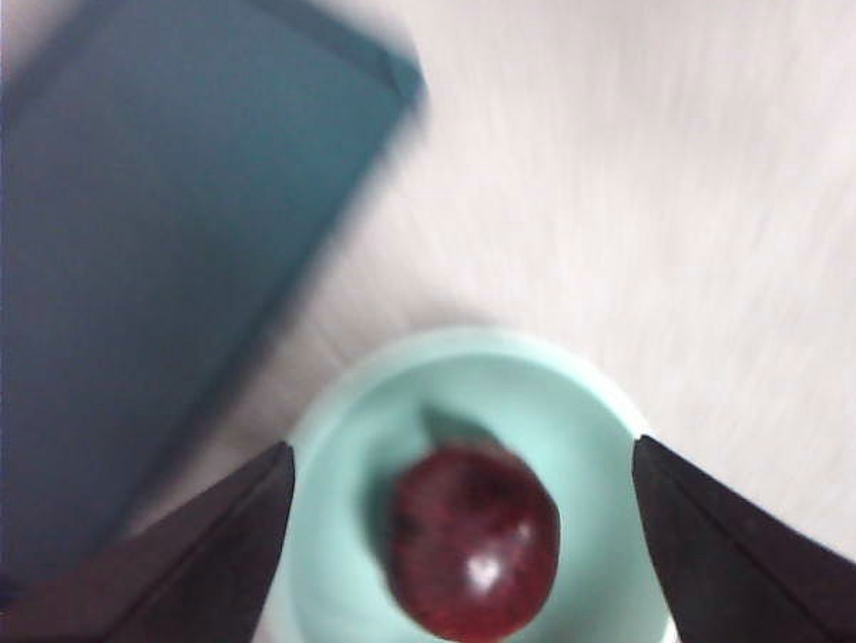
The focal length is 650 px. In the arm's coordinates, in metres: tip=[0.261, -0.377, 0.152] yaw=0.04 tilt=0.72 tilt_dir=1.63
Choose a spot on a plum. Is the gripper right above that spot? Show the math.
Plum: at (473, 541)
Spot straight below the gripper: (473, 489)
Gap right in the image ~ 0.000 m
Gap up in the image ~ -0.014 m
Image right, in the arm's axes = (cos(yaw), sin(yaw)) = (cos(0.04), sin(0.04)) = (0.999, 0.040)
Image up, in the arm's axes = (-sin(yaw), cos(yaw)) = (-0.040, 0.999)
Move = gap right * image right + gap up * image up = 0.000 * (0.999, 0.040) + (-0.014) * (-0.040, 0.999) = (0.001, -0.014) m
Target = tip + move = (0.261, -0.377) + (0.001, -0.014) = (0.262, -0.391) m
Distance to move = sqrt(0.001**2 + (-0.014)**2) = 0.014 m
Lined up (within 0.02 m)? 0.014 < 0.02, so yes
